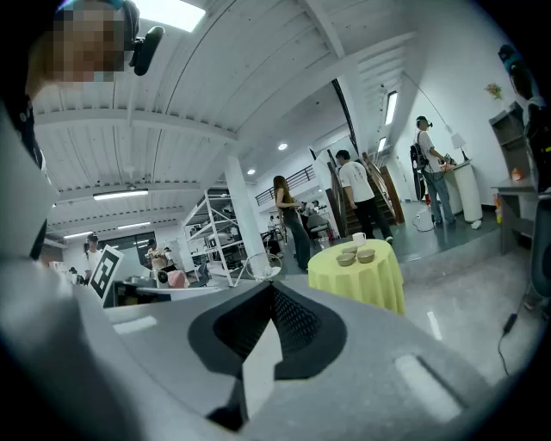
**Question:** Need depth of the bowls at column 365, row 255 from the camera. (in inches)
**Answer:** 24.6

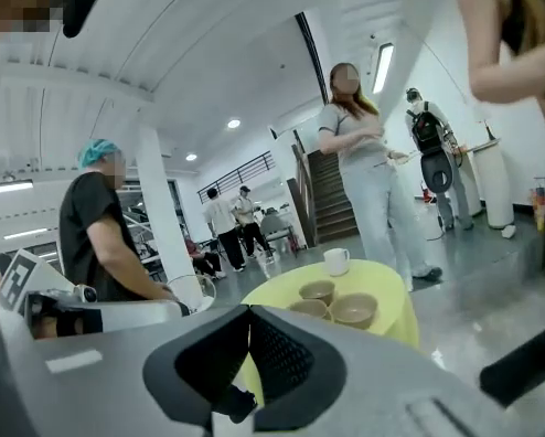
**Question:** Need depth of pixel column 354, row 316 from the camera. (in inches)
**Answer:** 13.3

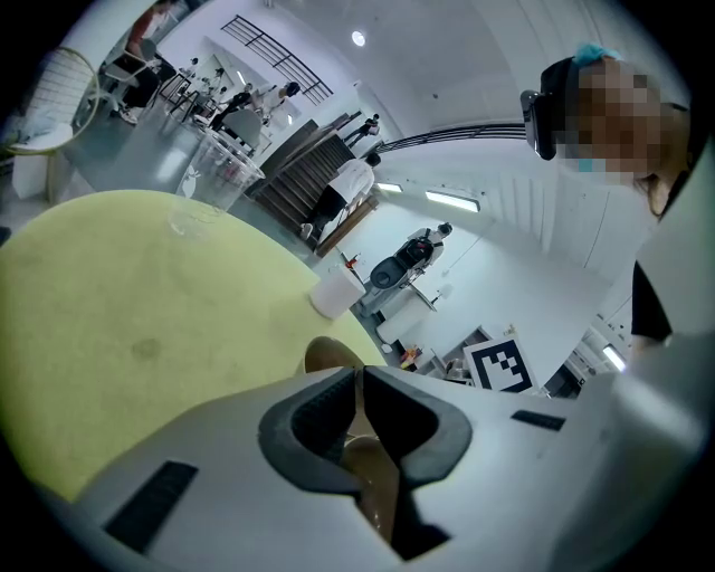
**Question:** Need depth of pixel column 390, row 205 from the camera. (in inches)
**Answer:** 165.5

